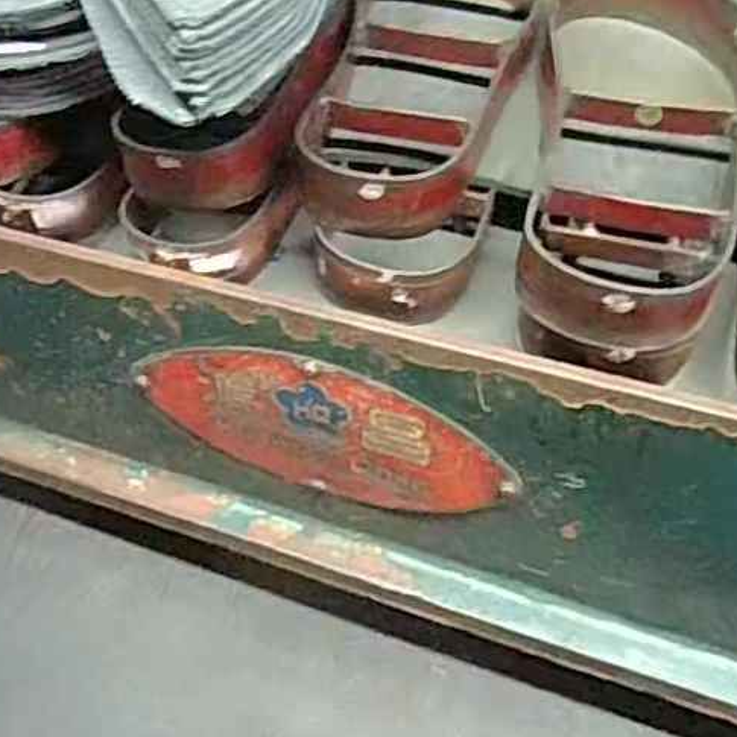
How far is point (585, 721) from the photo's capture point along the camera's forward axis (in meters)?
0.609

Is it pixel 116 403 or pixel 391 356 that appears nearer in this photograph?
pixel 391 356

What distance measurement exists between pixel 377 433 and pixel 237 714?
0.262 metres

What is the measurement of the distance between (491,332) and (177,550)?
0.342 meters

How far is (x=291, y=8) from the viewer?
1.182 ft

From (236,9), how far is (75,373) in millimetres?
300

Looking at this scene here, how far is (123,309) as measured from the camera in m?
0.478

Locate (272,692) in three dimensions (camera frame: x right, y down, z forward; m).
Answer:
(-0.071, 0.234, 0.623)

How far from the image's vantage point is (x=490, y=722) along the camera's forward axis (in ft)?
1.978

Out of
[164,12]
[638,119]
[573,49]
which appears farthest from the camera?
[573,49]

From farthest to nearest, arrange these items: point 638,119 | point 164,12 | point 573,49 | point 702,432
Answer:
point 573,49
point 638,119
point 702,432
point 164,12

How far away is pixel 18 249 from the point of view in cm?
46.9

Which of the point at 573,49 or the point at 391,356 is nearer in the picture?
the point at 391,356

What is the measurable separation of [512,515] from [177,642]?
0.920 ft

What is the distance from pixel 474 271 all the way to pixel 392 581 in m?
0.221

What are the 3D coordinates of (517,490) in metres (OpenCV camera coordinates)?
(0.082, 0.067, 0.486)

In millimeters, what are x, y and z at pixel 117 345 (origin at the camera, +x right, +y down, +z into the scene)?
(-156, -14, 511)

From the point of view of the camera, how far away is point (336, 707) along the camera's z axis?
619mm

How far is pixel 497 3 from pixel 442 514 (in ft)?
1.078

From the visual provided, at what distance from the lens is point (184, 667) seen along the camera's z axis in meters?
0.619

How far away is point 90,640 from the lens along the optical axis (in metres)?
0.626

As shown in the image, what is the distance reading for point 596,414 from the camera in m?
0.422

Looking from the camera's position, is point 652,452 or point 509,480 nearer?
point 652,452
